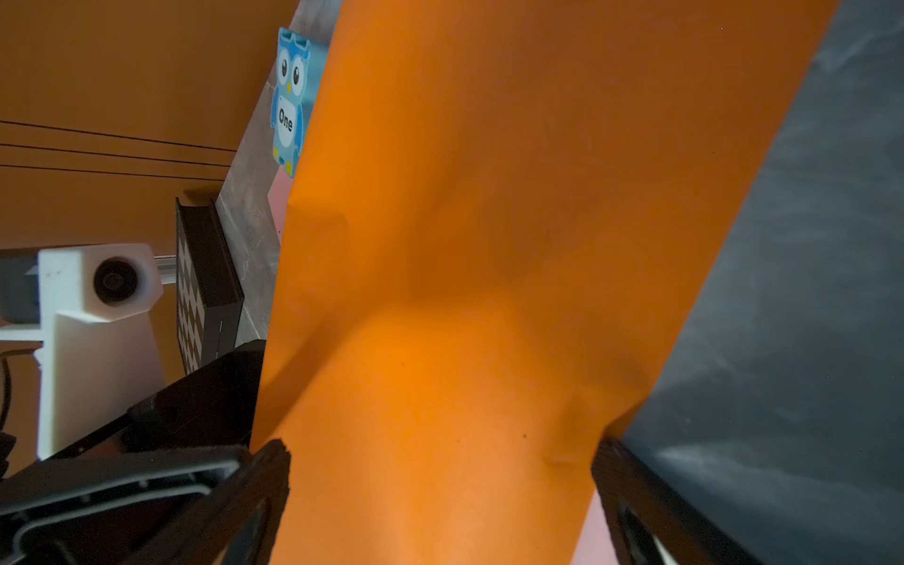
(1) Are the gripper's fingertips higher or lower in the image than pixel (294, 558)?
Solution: higher
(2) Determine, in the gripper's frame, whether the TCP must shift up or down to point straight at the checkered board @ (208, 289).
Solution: down
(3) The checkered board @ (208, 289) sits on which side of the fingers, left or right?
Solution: left
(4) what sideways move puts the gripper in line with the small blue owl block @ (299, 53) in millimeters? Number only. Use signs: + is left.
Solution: 80
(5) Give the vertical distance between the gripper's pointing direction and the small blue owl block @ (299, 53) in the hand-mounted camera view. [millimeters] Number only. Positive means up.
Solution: 112
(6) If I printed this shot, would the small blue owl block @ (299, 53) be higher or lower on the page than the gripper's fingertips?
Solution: higher
